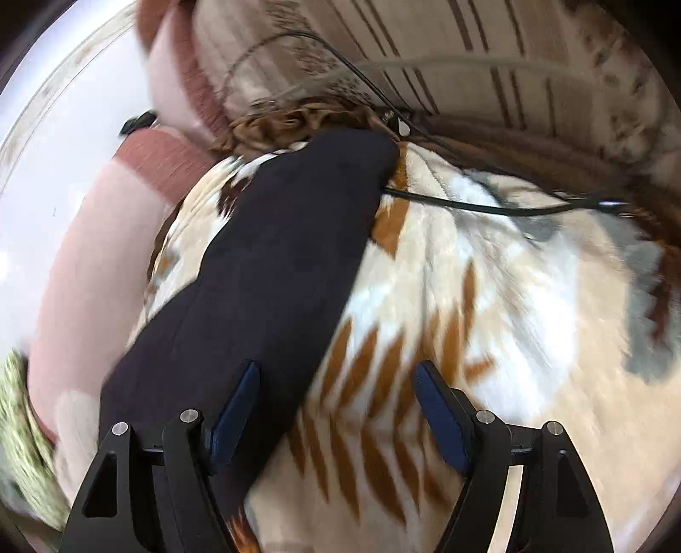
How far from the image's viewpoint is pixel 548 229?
0.111 meters

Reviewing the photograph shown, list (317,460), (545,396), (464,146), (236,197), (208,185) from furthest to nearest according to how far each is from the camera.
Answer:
(208,185) → (236,197) → (464,146) → (317,460) → (545,396)

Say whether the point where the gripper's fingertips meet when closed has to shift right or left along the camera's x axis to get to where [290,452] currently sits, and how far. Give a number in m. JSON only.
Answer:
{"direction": "left", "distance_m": 0.029}

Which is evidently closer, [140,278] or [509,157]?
[509,157]

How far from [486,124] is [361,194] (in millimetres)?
109

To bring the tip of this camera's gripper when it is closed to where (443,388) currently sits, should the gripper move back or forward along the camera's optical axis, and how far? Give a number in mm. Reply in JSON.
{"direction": "back", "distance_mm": 40}

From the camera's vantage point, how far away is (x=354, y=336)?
14.9 centimetres

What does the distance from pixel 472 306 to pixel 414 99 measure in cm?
16.6

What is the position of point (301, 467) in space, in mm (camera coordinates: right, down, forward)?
(-20, 100, 125)

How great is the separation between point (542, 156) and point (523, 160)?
14 millimetres

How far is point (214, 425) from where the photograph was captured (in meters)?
0.071

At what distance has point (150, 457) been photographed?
0.190 ft

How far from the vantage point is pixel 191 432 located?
0.066m

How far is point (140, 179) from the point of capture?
1.000 ft

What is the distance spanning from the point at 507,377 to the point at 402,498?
78 mm

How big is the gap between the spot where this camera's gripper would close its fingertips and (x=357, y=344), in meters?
0.021

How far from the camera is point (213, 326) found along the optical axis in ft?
0.495

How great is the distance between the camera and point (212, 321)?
0.152 metres

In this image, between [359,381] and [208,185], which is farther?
[208,185]

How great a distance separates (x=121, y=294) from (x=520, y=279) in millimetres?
502

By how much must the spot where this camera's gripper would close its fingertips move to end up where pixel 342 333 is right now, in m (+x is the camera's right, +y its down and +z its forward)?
(0.003, -0.013, 0.025)

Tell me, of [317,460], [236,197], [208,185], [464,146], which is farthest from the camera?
[208,185]

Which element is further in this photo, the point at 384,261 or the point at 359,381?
the point at 384,261

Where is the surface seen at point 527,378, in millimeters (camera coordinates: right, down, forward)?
(88, 40, 92)

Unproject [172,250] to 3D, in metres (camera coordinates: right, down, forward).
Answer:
(-0.233, -0.060, 0.317)

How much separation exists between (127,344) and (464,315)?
489mm

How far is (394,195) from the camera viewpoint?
175 mm
